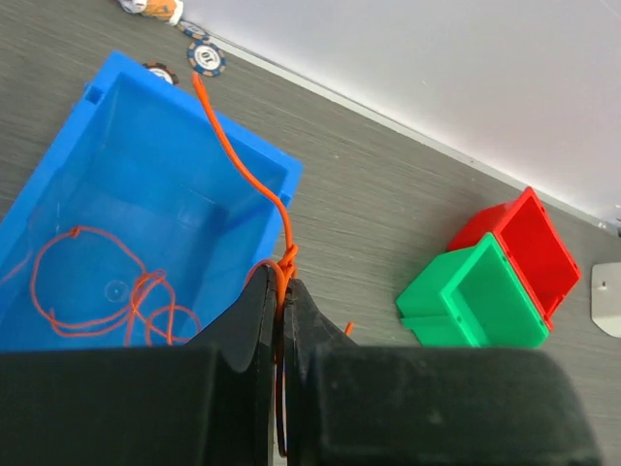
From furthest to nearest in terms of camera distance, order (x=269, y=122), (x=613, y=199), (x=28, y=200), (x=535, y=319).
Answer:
(x=613, y=199) → (x=535, y=319) → (x=269, y=122) → (x=28, y=200)

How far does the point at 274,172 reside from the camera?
316 millimetres

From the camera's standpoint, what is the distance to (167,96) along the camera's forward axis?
27.4cm

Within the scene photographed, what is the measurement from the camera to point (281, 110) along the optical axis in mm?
465

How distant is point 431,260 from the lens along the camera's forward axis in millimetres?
536

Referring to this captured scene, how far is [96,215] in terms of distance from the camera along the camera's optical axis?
13.19 inches

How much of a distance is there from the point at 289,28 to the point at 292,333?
42.7cm

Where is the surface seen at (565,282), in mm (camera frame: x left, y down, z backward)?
(-343, 67, -579)

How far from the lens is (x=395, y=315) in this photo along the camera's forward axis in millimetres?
484

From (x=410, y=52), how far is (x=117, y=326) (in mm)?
402

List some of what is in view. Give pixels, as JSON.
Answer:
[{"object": "orange cable", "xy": [239, 165]}]

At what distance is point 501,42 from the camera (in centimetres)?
44.1

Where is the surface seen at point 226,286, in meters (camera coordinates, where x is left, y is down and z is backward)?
(0.062, 0.039, -0.305)

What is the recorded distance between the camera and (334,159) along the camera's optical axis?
48.9cm

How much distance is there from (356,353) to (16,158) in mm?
372

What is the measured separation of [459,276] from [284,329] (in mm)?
378

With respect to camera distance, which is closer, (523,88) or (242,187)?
(242,187)
